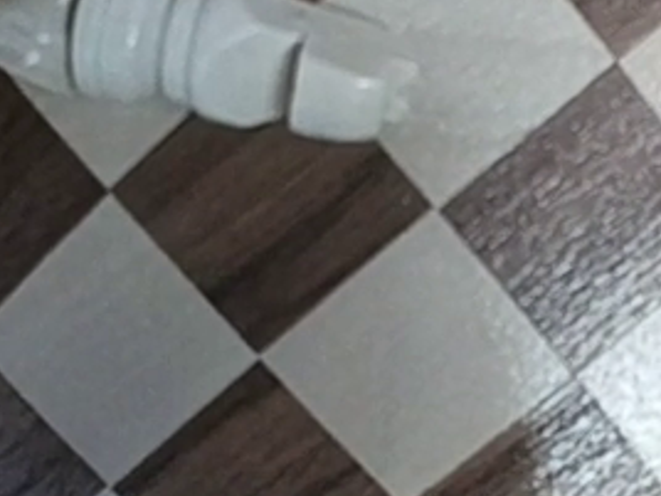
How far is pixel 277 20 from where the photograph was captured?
0.089m

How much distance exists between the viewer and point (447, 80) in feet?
0.338

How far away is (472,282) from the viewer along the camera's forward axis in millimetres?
107

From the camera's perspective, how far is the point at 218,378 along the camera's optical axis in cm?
11.1

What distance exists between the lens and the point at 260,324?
4.31 inches

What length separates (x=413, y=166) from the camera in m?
0.105

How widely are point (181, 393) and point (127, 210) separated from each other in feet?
0.085

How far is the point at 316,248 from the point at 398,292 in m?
0.012

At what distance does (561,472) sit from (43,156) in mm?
84

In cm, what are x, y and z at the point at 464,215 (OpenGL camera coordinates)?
(1.7, 0.4, -10.6)

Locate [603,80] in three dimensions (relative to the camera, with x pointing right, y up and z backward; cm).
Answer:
(3.5, 2.2, -10.2)

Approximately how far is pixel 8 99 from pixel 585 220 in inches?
3.09

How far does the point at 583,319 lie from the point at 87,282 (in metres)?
0.067

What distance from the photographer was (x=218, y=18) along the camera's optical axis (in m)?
0.088

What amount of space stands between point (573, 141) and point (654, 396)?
0.037m

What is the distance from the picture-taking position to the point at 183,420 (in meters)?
0.112

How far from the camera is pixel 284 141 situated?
105 mm

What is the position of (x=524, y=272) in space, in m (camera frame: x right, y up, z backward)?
(0.025, -0.003, -0.107)
